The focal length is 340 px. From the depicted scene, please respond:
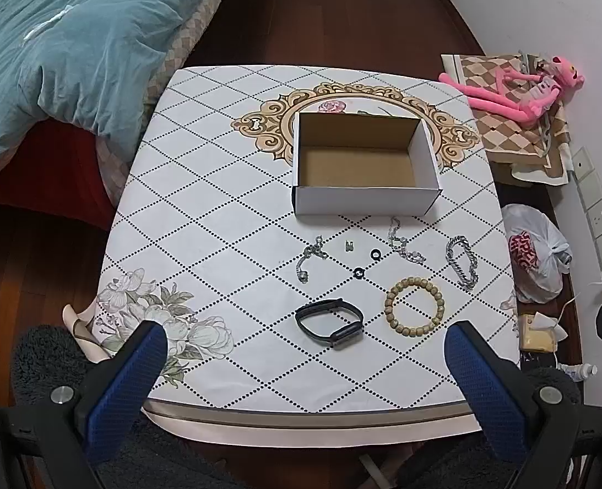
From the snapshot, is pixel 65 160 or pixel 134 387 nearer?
pixel 134 387

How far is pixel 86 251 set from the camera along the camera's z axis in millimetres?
876

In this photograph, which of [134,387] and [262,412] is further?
[262,412]

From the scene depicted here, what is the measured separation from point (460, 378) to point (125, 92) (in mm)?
554

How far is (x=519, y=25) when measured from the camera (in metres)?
0.89

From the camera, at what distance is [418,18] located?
1420mm

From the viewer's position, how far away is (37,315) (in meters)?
0.79

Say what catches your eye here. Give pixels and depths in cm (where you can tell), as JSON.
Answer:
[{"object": "blue duvet", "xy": [53, 32], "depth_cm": 36.9}, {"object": "patterned table", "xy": [213, 236], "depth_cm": 42.9}, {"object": "empty open cardboard box", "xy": [364, 167], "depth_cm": 47.3}, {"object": "wooden bead bracelet", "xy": [414, 298]}, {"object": "thick silver chain", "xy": [462, 259]}, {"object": "black band", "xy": [330, 322]}]

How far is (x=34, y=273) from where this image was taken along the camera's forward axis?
83.9cm

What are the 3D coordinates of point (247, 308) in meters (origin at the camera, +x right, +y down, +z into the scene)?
(-0.064, 0.077, 0.395)

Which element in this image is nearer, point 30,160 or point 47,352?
point 47,352

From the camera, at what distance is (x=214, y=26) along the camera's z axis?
4.372 feet

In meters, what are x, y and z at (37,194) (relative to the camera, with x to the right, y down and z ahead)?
(-0.627, -0.108, 0.619)

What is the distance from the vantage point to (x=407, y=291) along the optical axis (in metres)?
0.41

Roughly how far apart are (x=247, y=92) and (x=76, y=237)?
2.439 ft

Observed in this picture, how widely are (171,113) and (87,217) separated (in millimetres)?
348

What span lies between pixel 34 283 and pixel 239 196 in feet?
2.87

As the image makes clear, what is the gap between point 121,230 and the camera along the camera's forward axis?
16.87 inches
